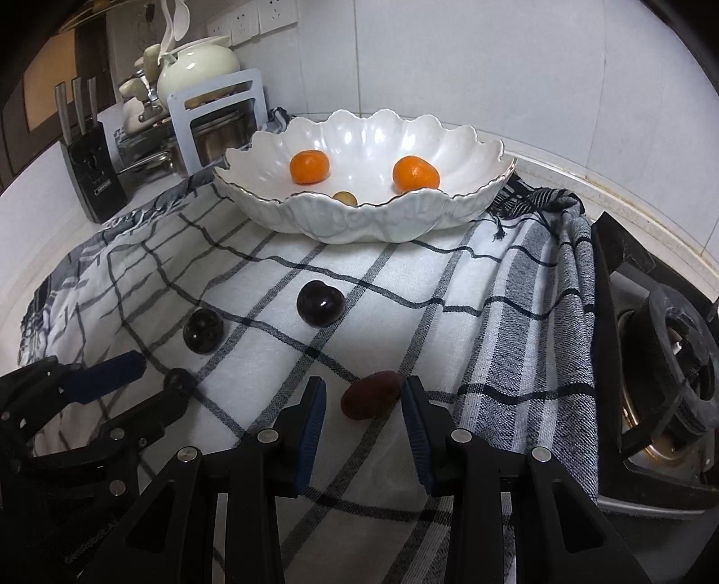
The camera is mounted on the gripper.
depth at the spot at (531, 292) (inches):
6.7
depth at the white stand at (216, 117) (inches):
12.8
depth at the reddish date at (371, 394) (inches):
5.0
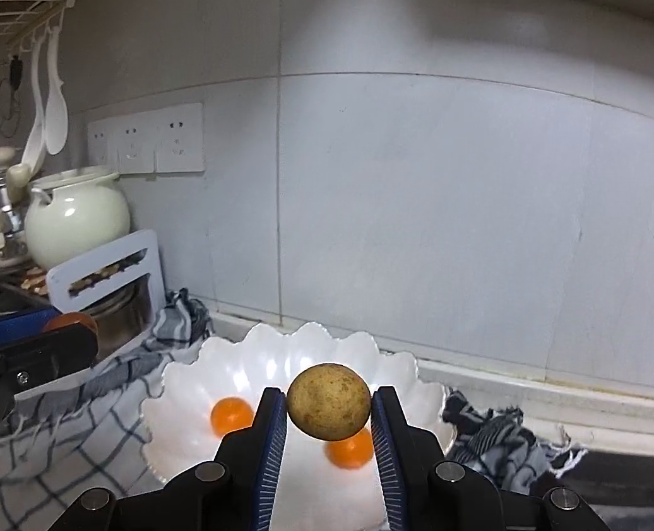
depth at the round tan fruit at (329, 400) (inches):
4.5
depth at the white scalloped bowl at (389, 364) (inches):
16.4
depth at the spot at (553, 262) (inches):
13.9
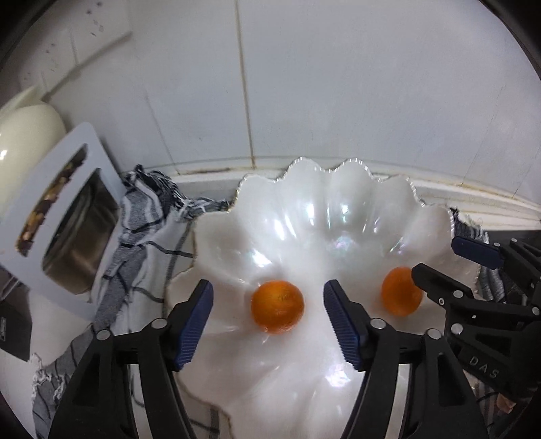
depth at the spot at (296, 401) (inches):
4.9
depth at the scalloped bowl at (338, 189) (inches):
8.7
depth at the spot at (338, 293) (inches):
3.8
